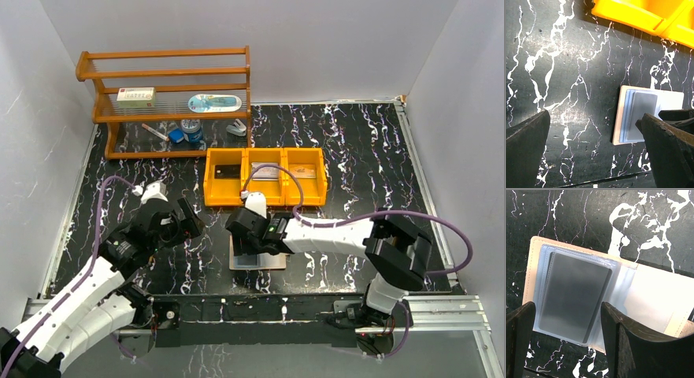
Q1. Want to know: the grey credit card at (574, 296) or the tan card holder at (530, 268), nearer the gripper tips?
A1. The grey credit card.

